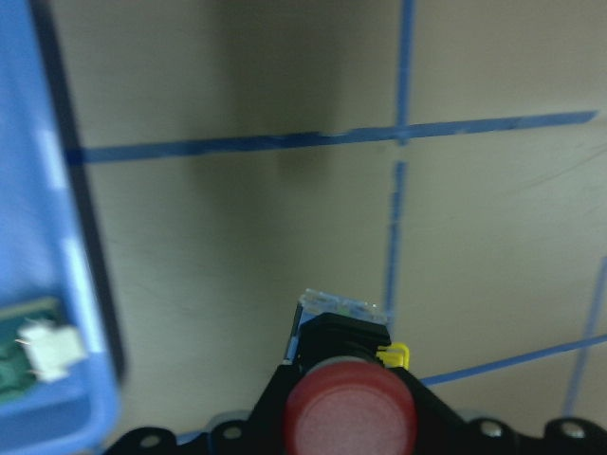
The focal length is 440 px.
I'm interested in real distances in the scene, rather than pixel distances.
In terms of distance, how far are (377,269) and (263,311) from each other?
0.327 feet

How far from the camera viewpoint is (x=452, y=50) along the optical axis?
320mm

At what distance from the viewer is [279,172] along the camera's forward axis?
312 mm

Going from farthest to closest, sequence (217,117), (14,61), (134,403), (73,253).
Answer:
(134,403) > (217,117) > (73,253) > (14,61)

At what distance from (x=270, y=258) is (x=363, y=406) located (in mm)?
217

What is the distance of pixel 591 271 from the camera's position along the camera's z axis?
1.444ft

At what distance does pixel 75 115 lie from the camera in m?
0.263

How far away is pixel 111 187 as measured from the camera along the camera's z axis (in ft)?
0.926

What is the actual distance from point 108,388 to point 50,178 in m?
0.144

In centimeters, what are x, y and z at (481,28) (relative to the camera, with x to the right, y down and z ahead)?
(12.8, -14.6, 32.0)

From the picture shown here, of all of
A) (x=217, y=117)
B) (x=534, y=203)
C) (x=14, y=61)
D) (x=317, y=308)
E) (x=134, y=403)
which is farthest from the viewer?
(x=534, y=203)

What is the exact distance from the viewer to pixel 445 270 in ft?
1.262

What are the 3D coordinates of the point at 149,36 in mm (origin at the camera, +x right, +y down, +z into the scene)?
(-93, -115, 261)

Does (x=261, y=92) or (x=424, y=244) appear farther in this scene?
(x=424, y=244)

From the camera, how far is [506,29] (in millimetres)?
326

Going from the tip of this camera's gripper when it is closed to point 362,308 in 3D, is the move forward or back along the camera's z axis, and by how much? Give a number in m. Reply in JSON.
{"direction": "forward", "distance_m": 0.025}

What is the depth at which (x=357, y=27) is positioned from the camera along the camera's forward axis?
29.4 centimetres

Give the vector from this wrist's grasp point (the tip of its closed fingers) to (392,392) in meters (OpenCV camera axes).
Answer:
(0.011, -0.013, -0.040)

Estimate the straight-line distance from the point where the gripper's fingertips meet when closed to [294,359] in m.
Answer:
0.019

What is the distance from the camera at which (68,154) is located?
10.56 inches

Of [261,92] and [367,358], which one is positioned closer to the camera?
[367,358]

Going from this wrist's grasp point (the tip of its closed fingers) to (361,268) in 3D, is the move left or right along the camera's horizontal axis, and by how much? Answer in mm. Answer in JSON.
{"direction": "right", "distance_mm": 33}

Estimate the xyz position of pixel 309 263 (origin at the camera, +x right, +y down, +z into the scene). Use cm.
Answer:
(0.3, 2.7, 34.3)

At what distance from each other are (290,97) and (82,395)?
0.837ft

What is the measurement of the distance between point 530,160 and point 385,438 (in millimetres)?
333

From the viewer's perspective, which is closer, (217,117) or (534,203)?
(217,117)

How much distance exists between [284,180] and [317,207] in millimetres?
34
